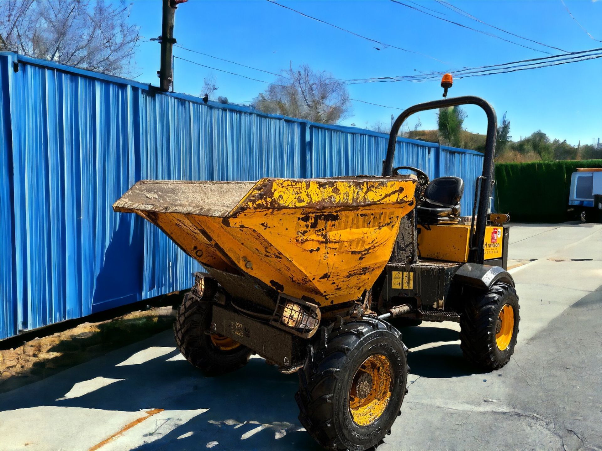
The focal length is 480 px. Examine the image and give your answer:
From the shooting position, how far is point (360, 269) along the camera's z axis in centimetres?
334

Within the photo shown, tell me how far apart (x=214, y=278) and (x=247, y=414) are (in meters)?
1.08

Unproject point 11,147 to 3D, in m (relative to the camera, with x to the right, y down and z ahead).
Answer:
(-2.54, -0.68, 4.23)

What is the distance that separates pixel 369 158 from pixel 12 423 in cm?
754

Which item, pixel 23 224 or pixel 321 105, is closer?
pixel 23 224

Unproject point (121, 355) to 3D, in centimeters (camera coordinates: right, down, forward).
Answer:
(-185, 135, 498)

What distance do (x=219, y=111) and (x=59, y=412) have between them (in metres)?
4.12

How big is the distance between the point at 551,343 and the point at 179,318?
406 centimetres

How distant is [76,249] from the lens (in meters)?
4.87

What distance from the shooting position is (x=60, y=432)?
11.2 ft

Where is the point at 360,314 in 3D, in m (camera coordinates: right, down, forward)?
(0.43, 0.64, 3.47)

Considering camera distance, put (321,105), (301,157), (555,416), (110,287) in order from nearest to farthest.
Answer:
(555,416)
(110,287)
(301,157)
(321,105)

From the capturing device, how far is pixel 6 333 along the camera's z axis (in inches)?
170

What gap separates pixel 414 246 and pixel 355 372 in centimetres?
159

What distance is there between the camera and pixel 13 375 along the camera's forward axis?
438cm

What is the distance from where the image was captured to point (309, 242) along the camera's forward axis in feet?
9.41

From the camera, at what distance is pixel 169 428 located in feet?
11.5

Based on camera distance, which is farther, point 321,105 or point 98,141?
point 321,105

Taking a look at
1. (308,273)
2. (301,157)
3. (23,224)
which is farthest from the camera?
(301,157)

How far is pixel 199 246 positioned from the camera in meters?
3.63

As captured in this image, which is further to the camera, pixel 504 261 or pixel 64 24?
pixel 64 24

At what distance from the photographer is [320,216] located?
2.86 meters

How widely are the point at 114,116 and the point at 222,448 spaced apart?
3.64 m
